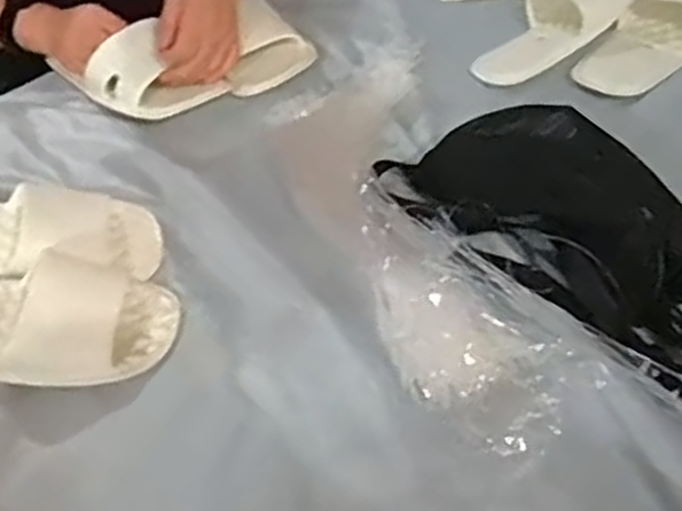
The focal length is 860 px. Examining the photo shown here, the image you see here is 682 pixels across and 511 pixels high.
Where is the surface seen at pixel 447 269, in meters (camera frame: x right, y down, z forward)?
(0.085, 0.011, 0.684)

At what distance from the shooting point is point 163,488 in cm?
59.4

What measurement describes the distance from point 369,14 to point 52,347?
0.563m

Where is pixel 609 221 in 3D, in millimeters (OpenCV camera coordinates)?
(224, -28, 707)

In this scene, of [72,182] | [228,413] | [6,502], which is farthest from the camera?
[72,182]

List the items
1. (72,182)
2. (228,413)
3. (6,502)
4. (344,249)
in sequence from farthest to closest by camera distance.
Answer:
(72,182) → (344,249) → (228,413) → (6,502)

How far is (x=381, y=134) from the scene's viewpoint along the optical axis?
846mm

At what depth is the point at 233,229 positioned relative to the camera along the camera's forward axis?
781 millimetres

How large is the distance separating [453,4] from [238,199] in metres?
0.417

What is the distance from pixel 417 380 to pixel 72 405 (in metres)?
0.263

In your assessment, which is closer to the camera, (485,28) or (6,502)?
(6,502)

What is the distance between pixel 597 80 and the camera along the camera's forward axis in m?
0.895

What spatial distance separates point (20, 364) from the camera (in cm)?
65.8

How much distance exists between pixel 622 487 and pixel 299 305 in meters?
0.281

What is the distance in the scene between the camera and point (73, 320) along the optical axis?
26.60 inches

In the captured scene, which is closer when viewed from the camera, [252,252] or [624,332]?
[624,332]

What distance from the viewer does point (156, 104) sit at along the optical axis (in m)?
0.919

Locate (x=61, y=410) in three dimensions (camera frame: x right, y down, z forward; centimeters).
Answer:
(-20.9, 11.6, 67.0)

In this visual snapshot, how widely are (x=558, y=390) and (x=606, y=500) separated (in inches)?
3.09

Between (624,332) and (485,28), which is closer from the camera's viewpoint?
(624,332)

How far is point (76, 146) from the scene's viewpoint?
2.947 ft

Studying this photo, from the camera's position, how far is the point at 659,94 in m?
0.858

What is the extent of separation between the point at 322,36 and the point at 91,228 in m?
0.381
